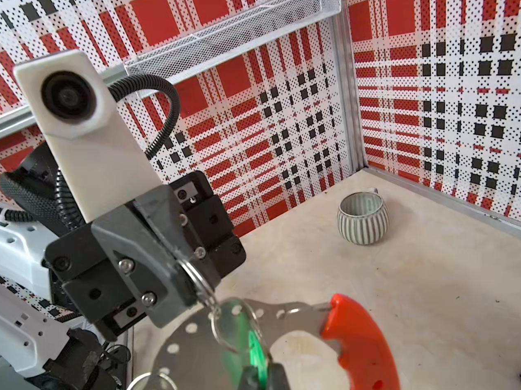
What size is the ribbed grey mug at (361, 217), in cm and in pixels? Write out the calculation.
True span ≈ 10.8 cm
Edge pixels: (354, 193), (370, 243)
Span in the image = sqrt((370 - 354)^2 + (243 - 193)^2) = 52 px
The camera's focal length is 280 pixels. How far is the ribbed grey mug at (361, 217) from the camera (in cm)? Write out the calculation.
Depth = focal length * true span / span in the image = 280 * 10.8 / 52 = 58.2 cm
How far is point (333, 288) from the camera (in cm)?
52.2
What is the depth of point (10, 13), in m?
0.47
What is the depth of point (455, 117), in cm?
54.5
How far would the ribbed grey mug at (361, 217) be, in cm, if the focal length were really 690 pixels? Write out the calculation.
Depth = focal length * true span / span in the image = 690 * 10.8 / 52 = 143.3 cm
